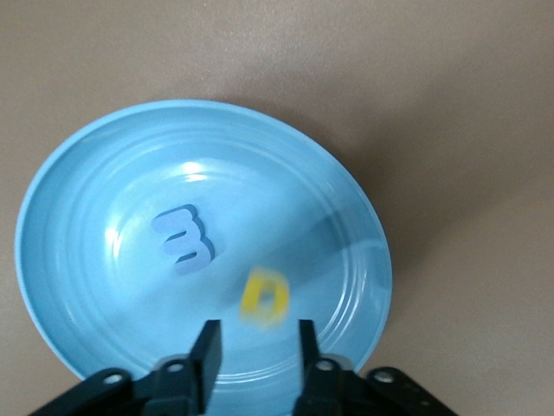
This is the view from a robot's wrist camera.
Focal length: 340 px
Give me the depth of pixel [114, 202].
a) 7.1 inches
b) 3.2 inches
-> a) 7.1 inches
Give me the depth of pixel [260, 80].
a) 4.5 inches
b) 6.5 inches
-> b) 6.5 inches
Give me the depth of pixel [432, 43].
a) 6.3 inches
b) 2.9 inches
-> a) 6.3 inches
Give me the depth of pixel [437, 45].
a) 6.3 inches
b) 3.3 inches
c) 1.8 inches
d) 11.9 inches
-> a) 6.3 inches
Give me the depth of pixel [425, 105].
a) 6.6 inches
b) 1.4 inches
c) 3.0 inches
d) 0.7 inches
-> a) 6.6 inches
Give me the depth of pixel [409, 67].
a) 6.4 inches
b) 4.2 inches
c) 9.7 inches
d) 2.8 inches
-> a) 6.4 inches
